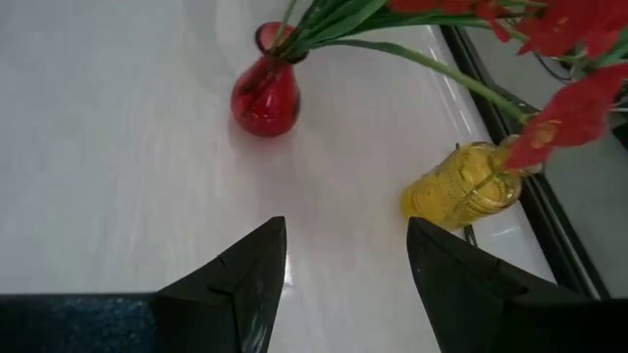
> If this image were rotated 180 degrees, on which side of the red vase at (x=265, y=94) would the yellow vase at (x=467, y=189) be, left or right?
left
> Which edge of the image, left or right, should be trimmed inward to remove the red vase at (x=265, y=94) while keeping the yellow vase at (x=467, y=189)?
left
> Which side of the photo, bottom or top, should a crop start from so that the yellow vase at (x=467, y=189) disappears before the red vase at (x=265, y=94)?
bottom
